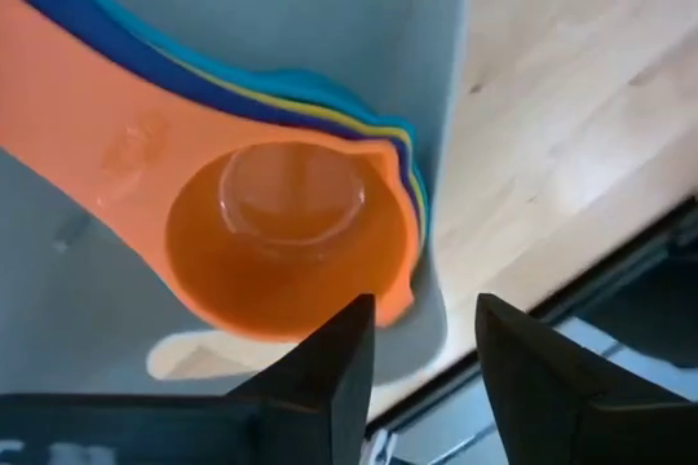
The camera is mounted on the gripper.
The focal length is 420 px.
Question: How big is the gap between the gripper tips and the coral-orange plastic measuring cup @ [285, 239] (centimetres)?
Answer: The fingertips are 9.2cm from the coral-orange plastic measuring cup @ [285, 239].

